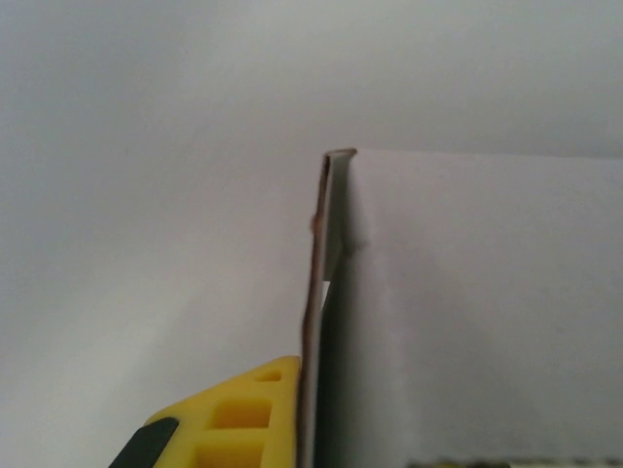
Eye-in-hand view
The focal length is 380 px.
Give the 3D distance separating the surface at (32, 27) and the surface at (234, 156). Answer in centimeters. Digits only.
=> 10.0
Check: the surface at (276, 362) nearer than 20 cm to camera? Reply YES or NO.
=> YES.
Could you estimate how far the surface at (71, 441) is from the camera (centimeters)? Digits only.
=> 21.4
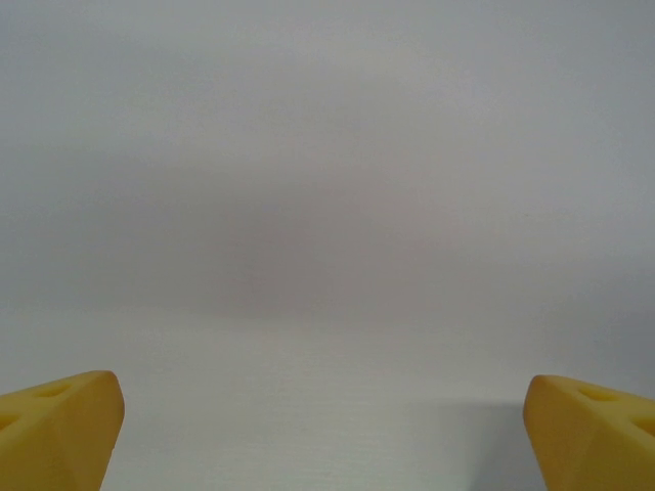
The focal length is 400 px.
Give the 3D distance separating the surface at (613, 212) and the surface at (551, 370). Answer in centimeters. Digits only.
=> 16.5
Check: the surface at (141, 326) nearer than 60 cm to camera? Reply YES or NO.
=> YES.
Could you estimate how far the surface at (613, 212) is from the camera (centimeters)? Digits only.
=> 35.5
